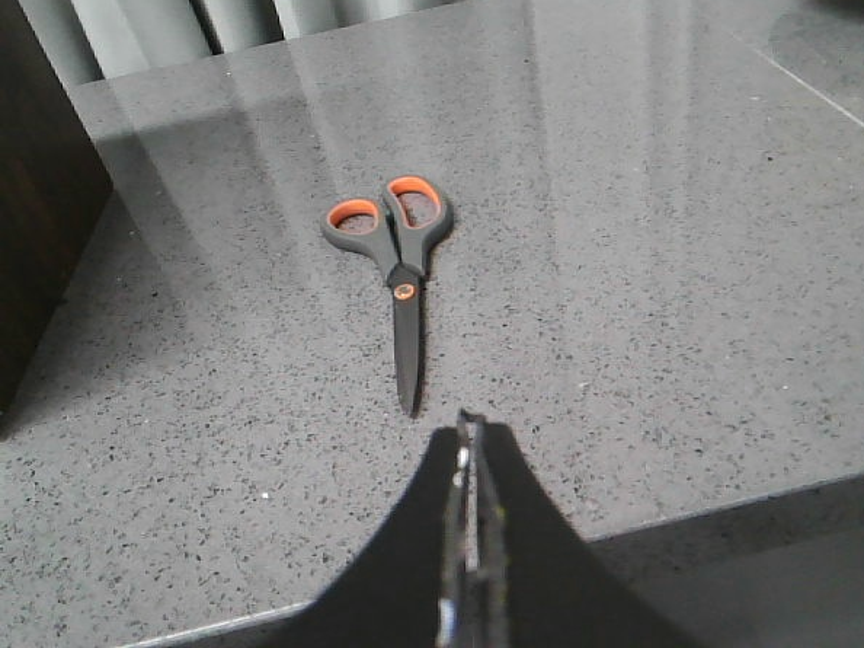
**Question:** What is the forward (approach-axis) distance from the jaw tips to the scissors at pixel (386, 232) (centimeters)? Return JSON.
**Answer:** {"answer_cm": 30.4}

**Question:** Which side of the fingers is the scissors at pixel (386, 232) on, and how far over (centimeters)? Return JSON. Use signs: + is right.
**Answer:** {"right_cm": -4.6}

